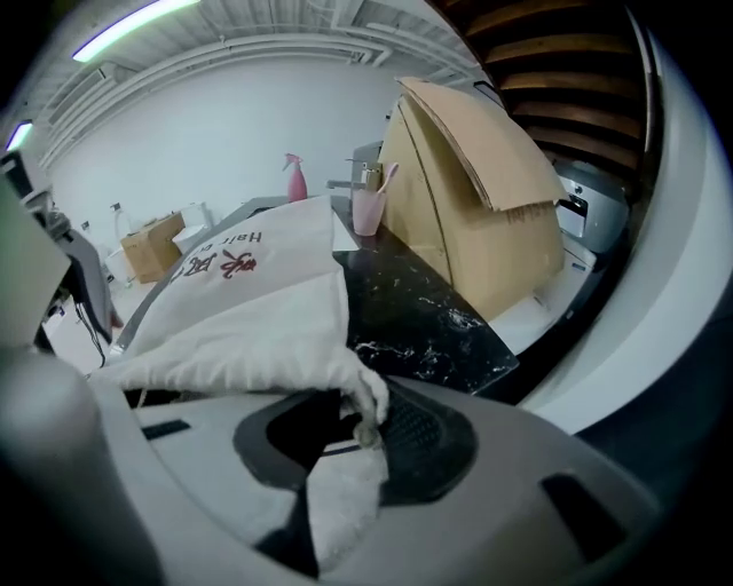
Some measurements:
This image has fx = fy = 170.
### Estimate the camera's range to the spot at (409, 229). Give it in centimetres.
35.5

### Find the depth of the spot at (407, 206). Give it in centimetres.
33.4

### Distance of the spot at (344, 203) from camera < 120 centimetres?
yes

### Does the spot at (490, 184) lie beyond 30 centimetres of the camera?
no

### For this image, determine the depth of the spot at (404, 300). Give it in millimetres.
226

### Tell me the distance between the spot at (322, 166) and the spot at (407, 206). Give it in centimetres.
230.8

